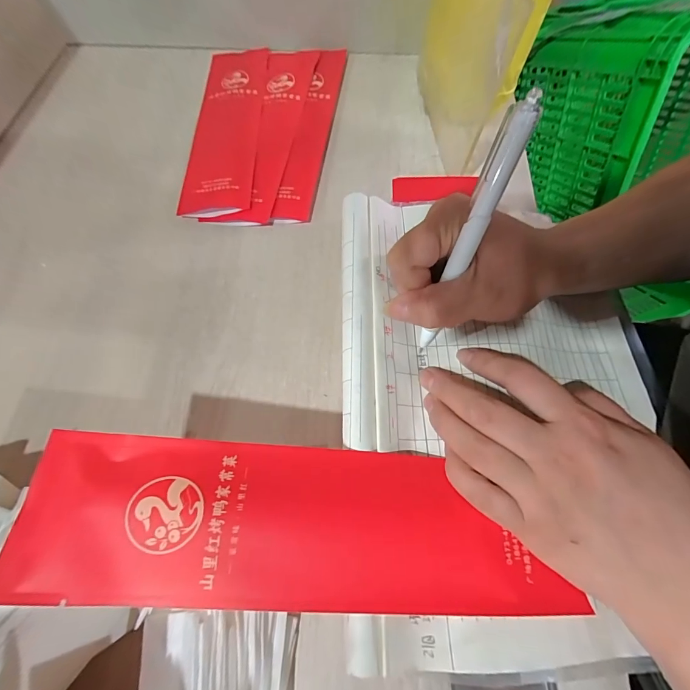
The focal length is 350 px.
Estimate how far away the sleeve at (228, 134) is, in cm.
40.5
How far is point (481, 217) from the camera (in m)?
0.190
